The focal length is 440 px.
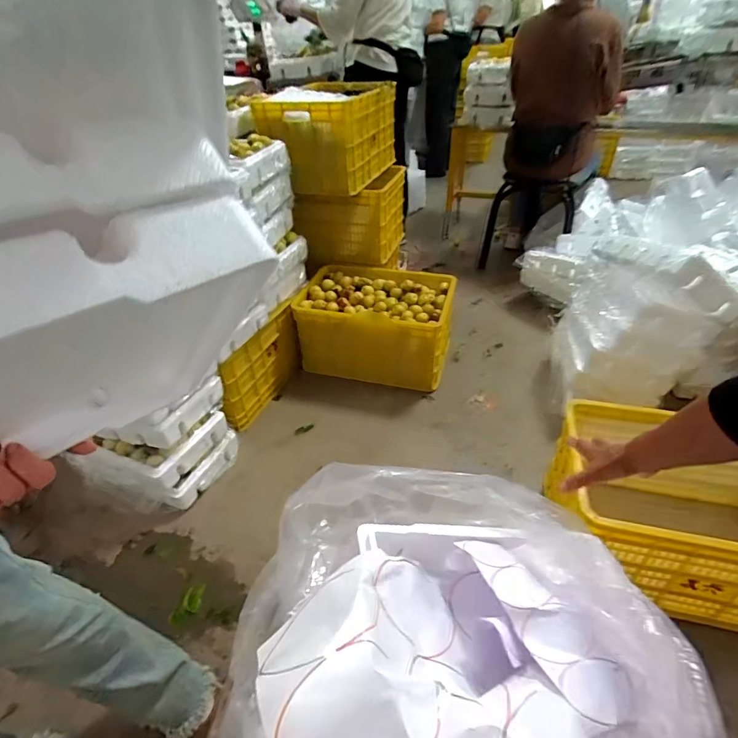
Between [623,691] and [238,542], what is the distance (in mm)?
951

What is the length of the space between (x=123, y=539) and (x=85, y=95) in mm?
1213

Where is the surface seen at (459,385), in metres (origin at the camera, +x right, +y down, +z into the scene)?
(0.355, 0.064, 1.739)

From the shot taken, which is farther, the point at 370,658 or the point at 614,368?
the point at 614,368

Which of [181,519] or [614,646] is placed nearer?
[614,646]

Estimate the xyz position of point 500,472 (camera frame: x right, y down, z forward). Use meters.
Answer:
(0.391, 0.305, 1.307)

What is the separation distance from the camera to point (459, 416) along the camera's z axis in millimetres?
1562

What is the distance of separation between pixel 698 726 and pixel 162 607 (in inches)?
40.88

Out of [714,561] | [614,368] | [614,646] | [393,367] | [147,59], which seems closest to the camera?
[147,59]

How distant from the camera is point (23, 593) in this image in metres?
0.535

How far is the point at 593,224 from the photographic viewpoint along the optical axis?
7.511 feet

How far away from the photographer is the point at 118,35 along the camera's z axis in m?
0.207

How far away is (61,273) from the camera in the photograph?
0.173 m

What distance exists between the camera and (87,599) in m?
0.649

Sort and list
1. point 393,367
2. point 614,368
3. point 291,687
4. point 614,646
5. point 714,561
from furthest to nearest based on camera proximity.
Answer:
point 393,367 → point 614,368 → point 714,561 → point 614,646 → point 291,687

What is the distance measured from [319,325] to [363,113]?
745 millimetres

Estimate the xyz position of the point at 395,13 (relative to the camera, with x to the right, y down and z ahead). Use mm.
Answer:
(118, -1562, 1940)

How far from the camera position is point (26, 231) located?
0.568ft

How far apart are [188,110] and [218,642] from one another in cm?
106.2

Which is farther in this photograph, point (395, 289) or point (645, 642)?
point (395, 289)

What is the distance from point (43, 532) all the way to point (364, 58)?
221.9 centimetres

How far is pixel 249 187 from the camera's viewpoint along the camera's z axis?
119.5 cm

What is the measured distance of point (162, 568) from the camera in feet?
3.600
